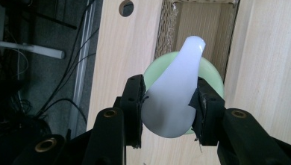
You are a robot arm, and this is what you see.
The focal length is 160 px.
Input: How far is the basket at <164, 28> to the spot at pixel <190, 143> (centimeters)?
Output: 30.3cm
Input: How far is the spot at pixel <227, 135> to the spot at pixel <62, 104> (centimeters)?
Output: 157.1cm
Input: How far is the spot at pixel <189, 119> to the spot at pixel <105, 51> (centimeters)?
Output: 45.5cm
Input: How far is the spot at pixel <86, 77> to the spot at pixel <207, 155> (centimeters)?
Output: 113.4cm
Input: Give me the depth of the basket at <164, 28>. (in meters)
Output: 0.398m
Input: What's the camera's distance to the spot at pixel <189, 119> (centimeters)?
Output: 9.3cm
